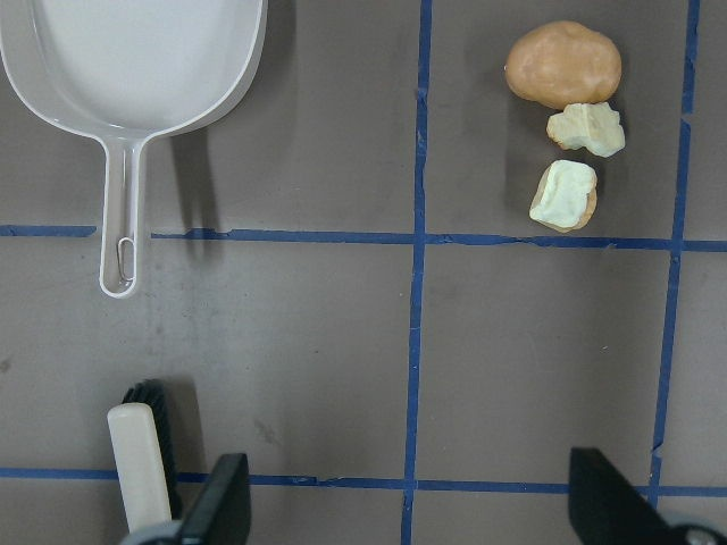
[request] How far is the spot at pixel (187, 496) from where the picture was taken? Use a full sentence.
[reply] Measured from the camera, the spot at pixel (187, 496) is 0.521 m away.
[request] i need the depth for the spot at pixel (418, 316)
Use a full sentence.
[reply] Measured from the camera, the spot at pixel (418, 316) is 0.497 m away.
[request] Let me know the depth of the spot at pixel (64, 159). Use a full sentence.
[reply] Measured from the camera, the spot at pixel (64, 159) is 0.489 m away.
[request] Distance, the spot at pixel (499, 21) to the spot at pixel (187, 496)? Use a full sentence.
[reply] The direct distance between the spot at pixel (499, 21) and the spot at pixel (187, 496) works out to 0.535 m.
[request] What is the distance between the camera and the spot at pixel (48, 371)? Use a full sentence.
[reply] The depth at the spot at pixel (48, 371) is 0.510 m.
[request] How far is the spot at pixel (261, 258) from me, looking through this camera? Use a full sentence.
[reply] Measured from the camera, the spot at pixel (261, 258) is 0.494 m away.
